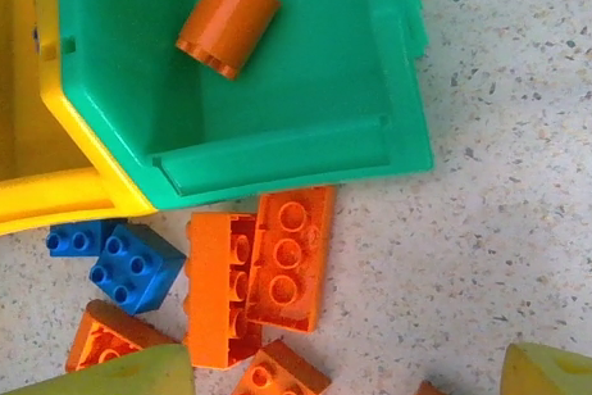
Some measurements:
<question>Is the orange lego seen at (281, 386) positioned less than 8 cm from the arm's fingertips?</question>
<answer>no</answer>
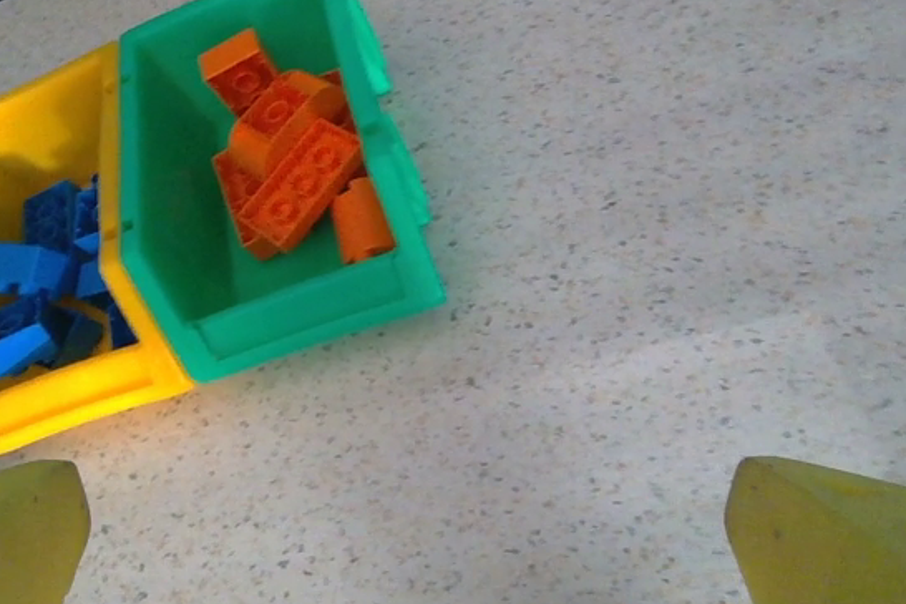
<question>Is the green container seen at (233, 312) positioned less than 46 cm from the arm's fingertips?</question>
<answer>yes</answer>
